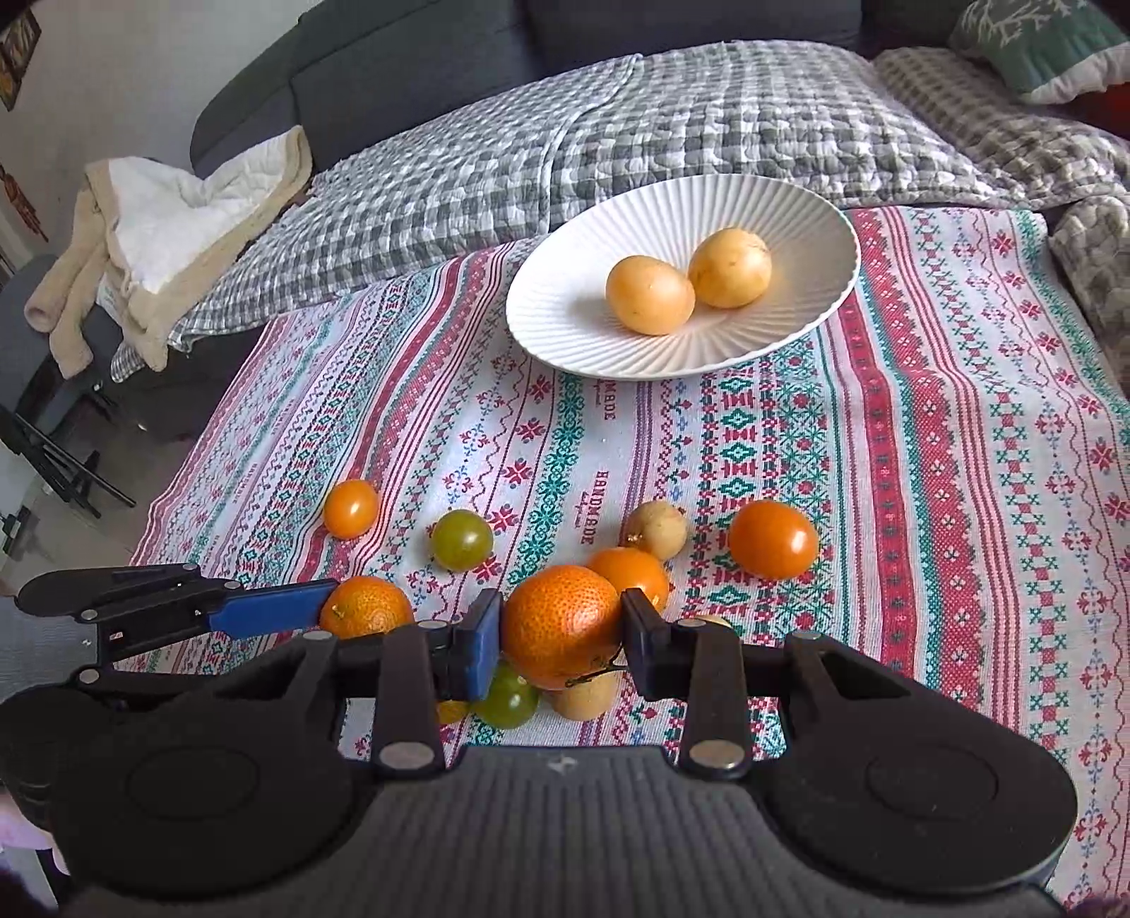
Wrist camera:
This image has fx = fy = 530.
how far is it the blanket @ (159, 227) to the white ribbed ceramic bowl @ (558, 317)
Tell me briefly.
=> Looks like 1232 millimeters.
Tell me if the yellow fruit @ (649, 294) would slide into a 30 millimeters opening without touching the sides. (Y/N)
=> N
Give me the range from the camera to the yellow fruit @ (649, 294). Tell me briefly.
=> I'd estimate 260 millimeters.
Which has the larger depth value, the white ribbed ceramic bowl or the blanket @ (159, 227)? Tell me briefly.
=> The blanket, I'd say.
